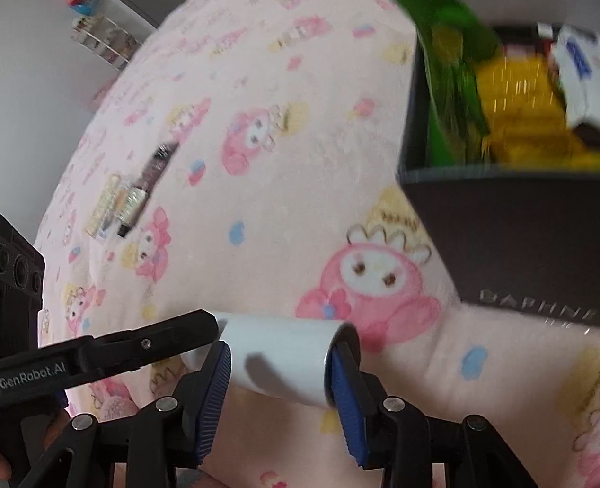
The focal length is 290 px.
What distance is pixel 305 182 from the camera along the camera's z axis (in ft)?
0.682

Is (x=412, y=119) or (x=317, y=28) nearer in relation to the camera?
(x=412, y=119)

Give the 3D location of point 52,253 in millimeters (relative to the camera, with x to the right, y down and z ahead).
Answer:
(-560, 5, 487)

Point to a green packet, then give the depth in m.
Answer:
(447, 58), 0.097 m

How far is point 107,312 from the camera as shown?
273 millimetres

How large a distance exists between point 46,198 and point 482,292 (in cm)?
244.0

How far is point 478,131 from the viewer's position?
9.8 cm

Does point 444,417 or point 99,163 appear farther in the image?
point 99,163

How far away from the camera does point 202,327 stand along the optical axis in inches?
5.14

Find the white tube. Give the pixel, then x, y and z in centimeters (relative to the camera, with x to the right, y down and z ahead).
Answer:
(281,356), at (-0.7, 4.5, 11.2)

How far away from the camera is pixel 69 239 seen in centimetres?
41.9

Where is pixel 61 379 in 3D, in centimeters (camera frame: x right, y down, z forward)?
(-8.2, 4.5, 6.8)

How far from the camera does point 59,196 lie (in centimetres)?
69.5

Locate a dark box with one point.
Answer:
[542,243]

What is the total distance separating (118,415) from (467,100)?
14.21 inches

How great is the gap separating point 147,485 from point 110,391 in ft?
0.911

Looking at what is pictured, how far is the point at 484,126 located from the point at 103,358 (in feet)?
0.592

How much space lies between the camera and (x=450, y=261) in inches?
4.36

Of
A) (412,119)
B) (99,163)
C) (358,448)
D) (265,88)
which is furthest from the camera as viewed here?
(99,163)

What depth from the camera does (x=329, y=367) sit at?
10.3 centimetres
